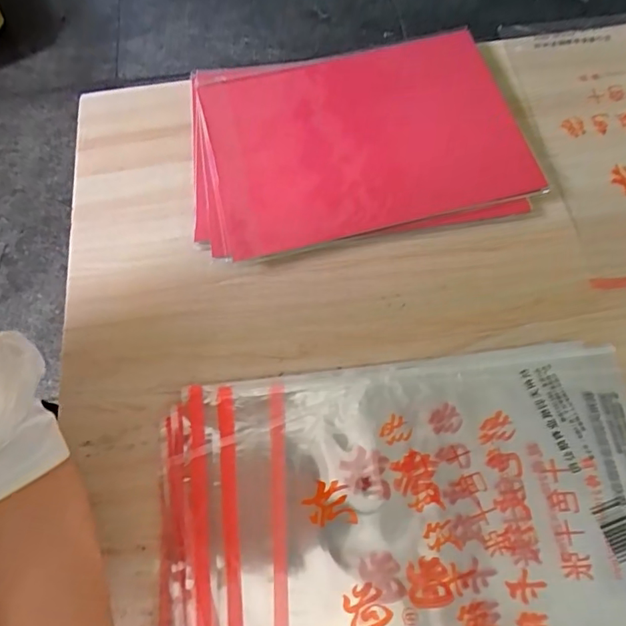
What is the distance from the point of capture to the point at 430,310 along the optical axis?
454mm

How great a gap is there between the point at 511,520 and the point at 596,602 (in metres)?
0.073

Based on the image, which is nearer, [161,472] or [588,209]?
[161,472]

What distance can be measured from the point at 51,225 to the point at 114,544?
128.2 cm

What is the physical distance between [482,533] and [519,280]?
226mm

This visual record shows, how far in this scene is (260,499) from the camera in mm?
389

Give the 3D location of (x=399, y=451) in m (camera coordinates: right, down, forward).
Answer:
(0.069, 0.111, 0.399)

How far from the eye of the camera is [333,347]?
1.444 ft

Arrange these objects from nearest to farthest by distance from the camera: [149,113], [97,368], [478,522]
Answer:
1. [478,522]
2. [97,368]
3. [149,113]

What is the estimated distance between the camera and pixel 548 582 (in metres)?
0.358

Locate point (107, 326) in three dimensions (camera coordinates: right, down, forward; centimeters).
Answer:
(-18.8, 1.2, 45.6)

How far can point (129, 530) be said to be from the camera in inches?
15.14

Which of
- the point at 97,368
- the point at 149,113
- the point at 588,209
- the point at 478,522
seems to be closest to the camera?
the point at 478,522

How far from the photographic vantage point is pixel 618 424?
1.312 ft

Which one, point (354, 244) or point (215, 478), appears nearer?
point (215, 478)

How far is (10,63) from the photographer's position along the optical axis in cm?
161.9

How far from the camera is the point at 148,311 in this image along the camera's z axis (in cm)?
46.3

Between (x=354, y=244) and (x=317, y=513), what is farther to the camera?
(x=354, y=244)

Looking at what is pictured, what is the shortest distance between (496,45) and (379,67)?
14.6 cm

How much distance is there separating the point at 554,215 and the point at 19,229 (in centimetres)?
141.1

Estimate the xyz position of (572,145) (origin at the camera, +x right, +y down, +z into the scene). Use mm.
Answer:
(274, -177, 526)

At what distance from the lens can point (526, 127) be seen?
0.528m

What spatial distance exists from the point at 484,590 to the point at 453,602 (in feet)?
0.080
